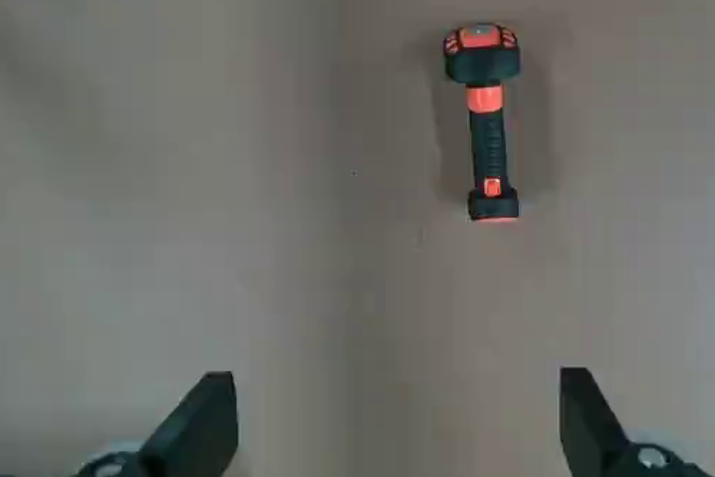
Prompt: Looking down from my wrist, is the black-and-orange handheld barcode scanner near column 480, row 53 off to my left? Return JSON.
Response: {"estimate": false}

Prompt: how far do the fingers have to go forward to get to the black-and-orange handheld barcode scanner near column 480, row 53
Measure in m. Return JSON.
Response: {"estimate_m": 0.349}

